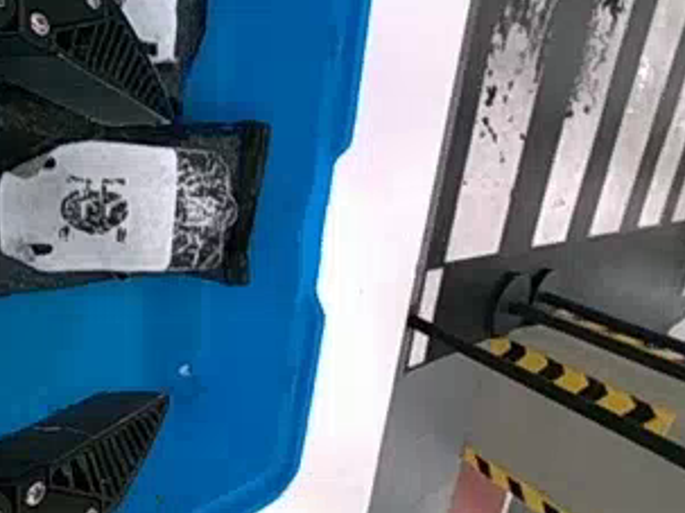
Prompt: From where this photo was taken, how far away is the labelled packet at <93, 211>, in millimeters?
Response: roughly 196mm

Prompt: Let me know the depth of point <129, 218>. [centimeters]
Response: roughly 20.6cm

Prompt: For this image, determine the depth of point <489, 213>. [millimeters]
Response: roughly 2014mm

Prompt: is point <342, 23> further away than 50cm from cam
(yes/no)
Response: no

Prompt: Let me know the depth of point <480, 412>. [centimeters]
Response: roughly 248.8cm

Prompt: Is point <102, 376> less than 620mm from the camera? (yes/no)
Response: yes

